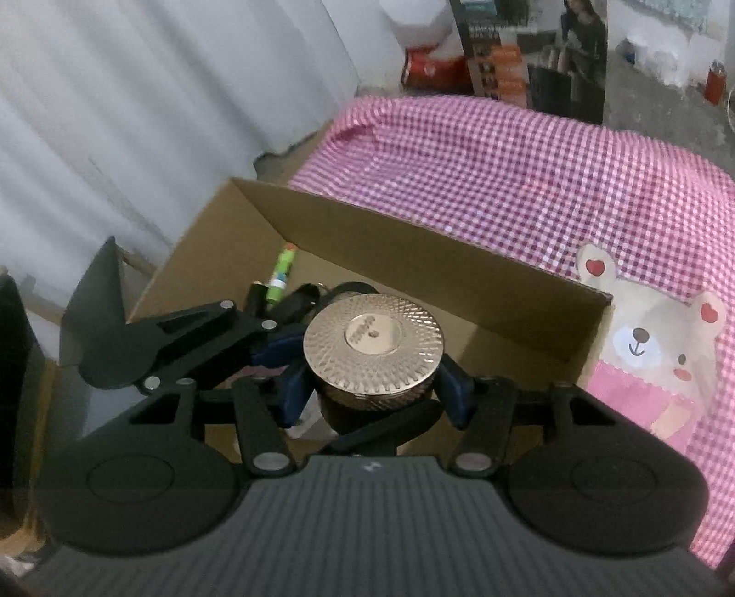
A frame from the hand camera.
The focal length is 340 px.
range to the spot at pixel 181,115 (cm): 94
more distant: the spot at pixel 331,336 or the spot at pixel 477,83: spot at pixel 477,83
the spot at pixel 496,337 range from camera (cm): 25
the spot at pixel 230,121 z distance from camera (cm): 110
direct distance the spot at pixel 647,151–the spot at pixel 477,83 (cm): 87
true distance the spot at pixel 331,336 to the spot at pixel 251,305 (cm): 24
